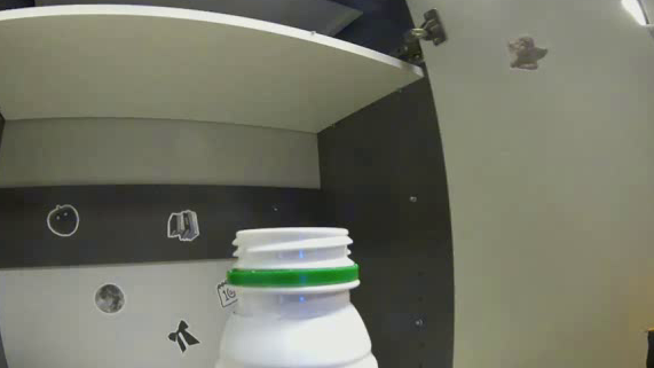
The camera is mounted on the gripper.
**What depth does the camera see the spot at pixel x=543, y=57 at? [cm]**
Approx. 27.9 centimeters

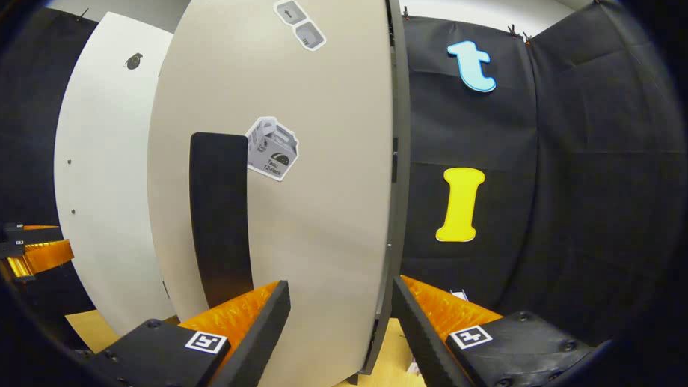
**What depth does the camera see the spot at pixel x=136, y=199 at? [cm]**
Approx. 35.4 centimeters

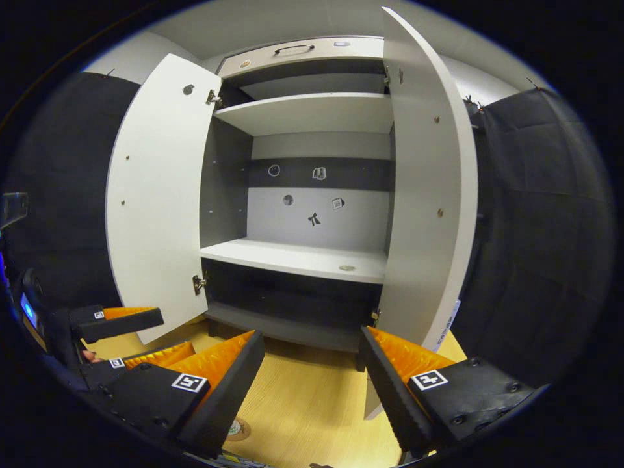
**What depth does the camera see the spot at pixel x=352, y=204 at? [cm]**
Approx. 64.8 centimeters

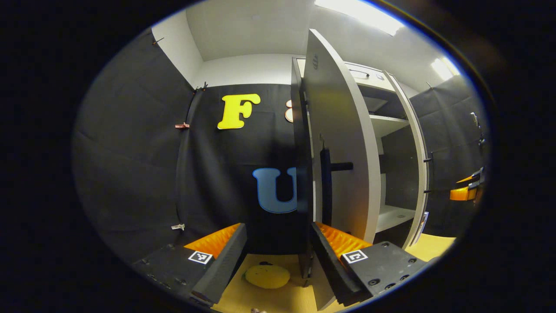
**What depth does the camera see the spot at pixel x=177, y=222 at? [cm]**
Approx. 62.5 centimeters

